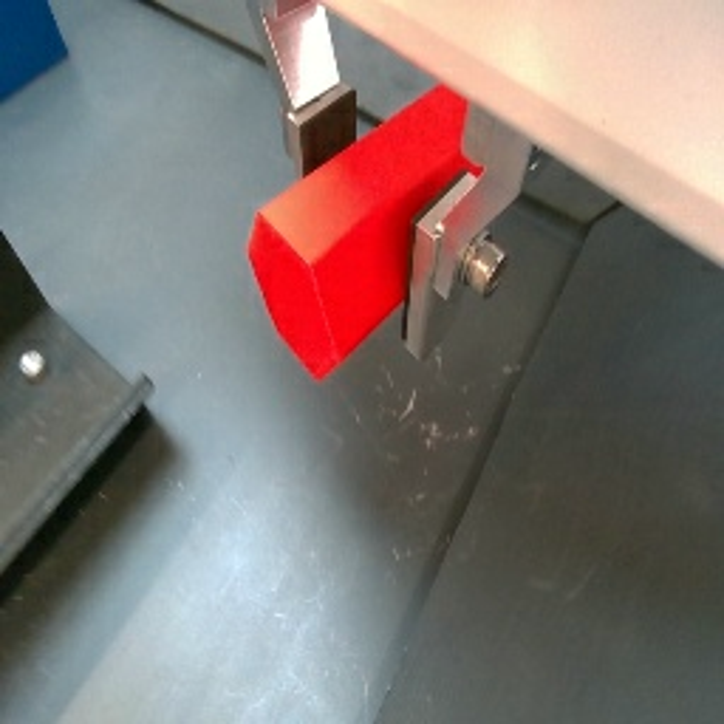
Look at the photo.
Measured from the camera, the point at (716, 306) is 155 mm away.
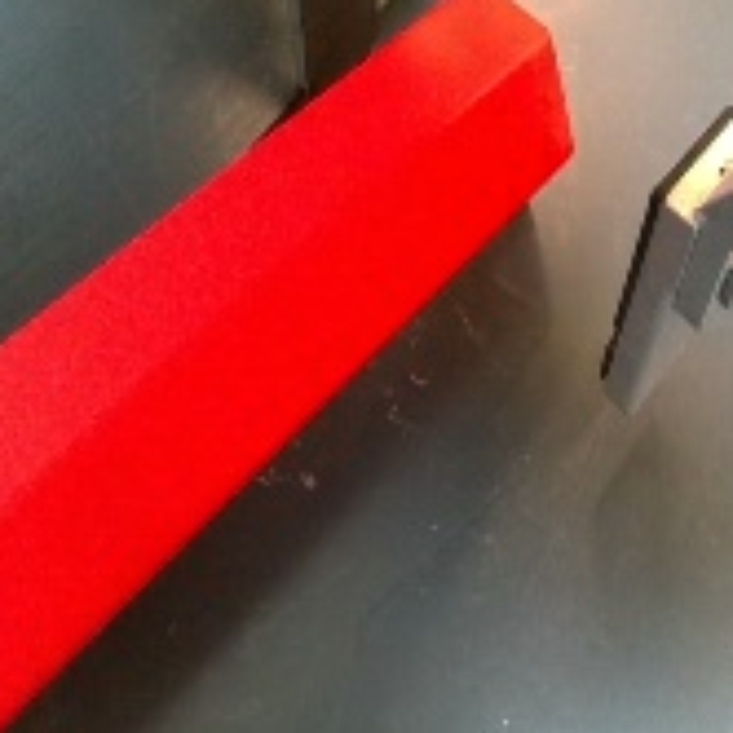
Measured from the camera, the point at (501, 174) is 135 mm away.
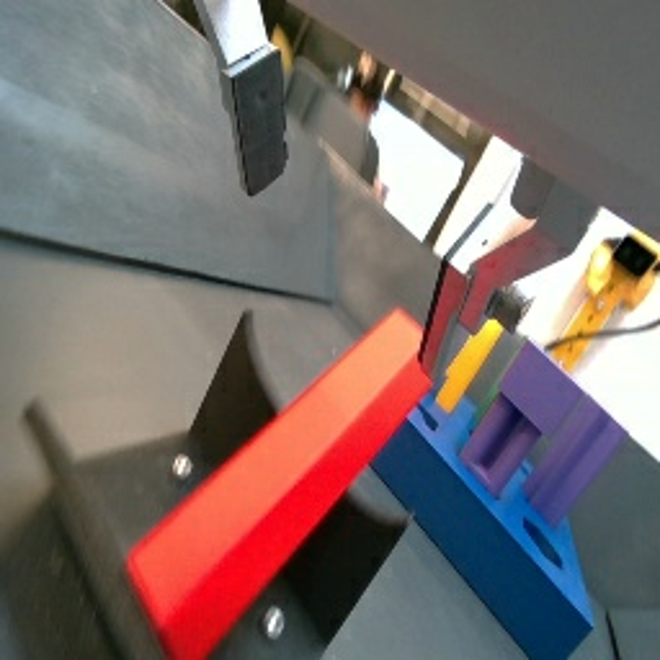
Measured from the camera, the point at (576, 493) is 384 mm away.
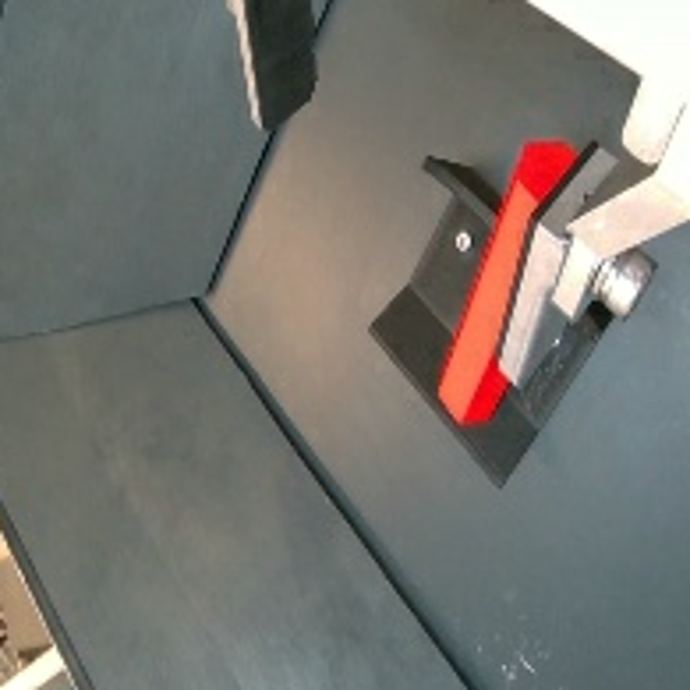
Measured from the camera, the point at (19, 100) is 425 mm away.
